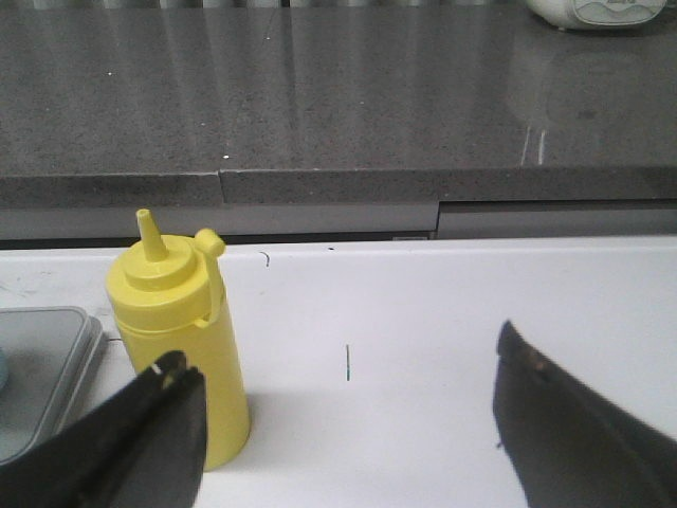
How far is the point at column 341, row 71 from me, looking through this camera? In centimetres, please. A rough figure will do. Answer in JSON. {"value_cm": 73}
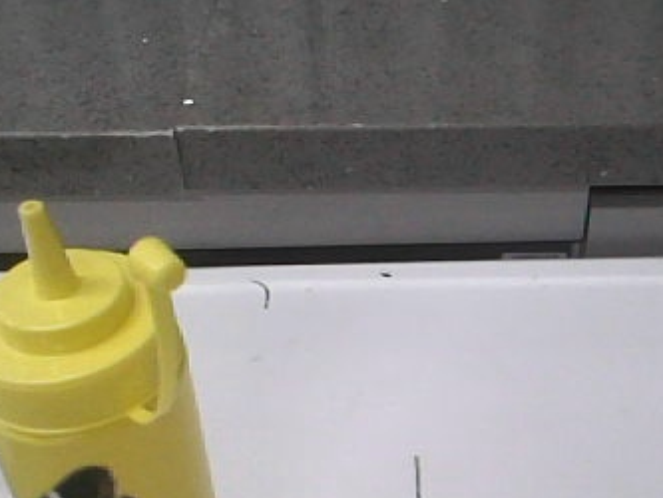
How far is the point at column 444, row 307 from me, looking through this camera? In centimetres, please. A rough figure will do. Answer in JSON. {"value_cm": 53}
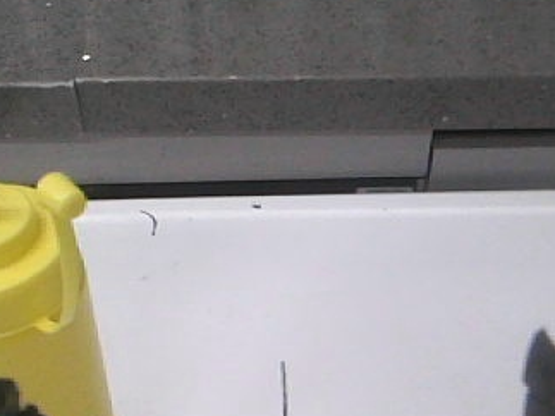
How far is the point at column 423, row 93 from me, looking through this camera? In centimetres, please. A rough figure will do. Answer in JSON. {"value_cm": 51}
